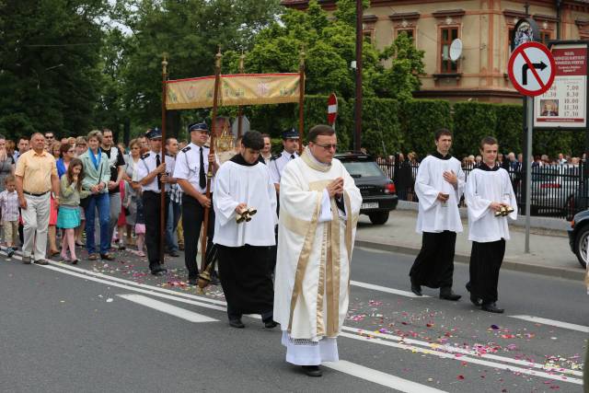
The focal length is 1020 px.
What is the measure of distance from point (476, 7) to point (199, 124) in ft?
128

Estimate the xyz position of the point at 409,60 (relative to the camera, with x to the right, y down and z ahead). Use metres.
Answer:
(4.98, -5.92, 44.56)

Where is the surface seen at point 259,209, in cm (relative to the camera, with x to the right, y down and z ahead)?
(-34, 12, 974)

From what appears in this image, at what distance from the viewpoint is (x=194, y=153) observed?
12180 mm

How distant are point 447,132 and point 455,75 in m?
39.4

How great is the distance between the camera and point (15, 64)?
5222cm

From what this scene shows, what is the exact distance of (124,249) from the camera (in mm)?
16297

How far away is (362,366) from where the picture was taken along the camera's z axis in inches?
303

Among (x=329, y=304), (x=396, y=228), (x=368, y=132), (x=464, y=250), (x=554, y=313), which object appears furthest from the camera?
(x=368, y=132)

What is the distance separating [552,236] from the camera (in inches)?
746

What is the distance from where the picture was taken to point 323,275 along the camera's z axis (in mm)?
7539

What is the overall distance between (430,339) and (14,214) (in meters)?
8.50

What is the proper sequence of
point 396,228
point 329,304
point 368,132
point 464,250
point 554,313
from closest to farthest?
point 329,304, point 554,313, point 464,250, point 396,228, point 368,132

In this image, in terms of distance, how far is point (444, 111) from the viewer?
145 feet

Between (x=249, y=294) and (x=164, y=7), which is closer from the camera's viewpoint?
(x=249, y=294)

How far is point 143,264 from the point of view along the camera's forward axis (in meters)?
14.3

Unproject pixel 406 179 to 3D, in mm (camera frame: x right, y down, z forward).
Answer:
(2780, -412, 25484)

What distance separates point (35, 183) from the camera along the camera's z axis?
14.3 meters

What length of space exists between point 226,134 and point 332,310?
576cm

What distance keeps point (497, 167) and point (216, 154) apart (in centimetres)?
336

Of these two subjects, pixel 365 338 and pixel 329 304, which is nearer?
pixel 329 304

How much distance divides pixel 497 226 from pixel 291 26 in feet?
110
